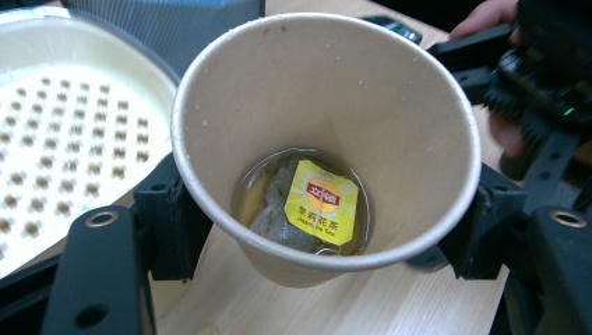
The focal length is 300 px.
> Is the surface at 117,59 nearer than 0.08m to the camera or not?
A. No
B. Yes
A
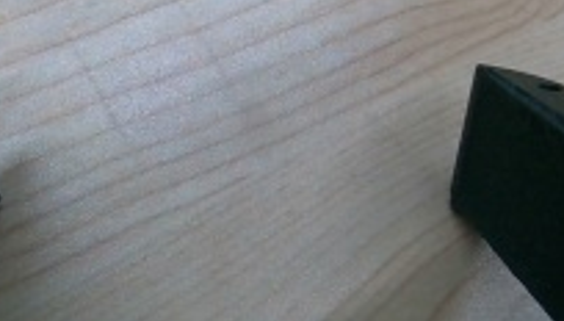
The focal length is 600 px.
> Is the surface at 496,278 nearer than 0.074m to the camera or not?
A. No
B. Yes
A
